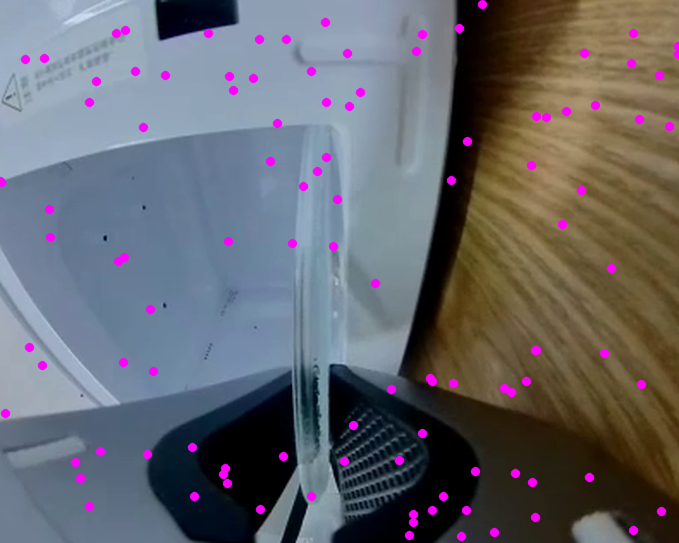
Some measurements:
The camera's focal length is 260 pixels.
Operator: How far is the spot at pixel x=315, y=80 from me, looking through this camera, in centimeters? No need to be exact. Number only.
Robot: 5
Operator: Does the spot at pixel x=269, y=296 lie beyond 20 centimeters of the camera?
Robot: yes
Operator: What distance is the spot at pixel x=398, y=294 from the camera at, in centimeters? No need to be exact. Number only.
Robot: 10
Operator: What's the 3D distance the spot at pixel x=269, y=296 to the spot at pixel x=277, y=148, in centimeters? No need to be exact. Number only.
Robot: 23
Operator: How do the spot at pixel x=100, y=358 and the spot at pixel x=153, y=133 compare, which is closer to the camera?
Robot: spot at pixel x=153, y=133
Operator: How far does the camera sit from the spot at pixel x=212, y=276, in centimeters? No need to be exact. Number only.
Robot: 36
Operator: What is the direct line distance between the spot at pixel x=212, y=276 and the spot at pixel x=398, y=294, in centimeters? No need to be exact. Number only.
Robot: 34
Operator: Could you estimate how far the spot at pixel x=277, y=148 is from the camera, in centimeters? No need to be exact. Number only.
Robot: 28
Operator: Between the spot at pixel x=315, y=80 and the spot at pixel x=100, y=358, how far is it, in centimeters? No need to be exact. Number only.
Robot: 22
